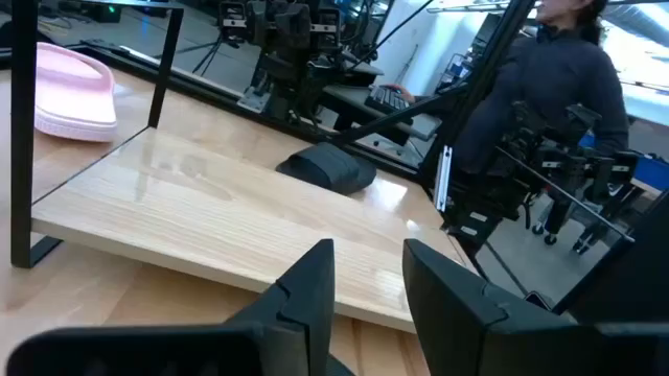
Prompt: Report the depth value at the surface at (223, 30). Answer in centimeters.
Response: 51.4 centimeters

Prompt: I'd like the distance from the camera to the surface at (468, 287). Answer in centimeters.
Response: 7.1 centimeters

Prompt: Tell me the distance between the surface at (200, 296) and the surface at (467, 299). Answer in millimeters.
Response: 256 millimeters

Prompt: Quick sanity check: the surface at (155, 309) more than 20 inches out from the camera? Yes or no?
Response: no

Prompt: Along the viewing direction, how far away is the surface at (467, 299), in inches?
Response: 2.6 inches

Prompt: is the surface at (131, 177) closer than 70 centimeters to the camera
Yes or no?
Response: yes

